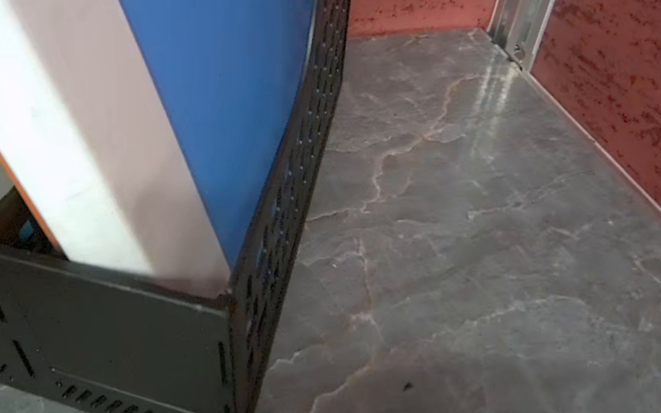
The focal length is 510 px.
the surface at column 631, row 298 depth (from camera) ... 11 inches
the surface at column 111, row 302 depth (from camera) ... 6 inches
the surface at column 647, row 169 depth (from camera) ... 16 inches
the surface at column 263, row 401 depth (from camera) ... 9 inches
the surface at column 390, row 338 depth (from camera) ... 10 inches
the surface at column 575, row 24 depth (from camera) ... 18 inches
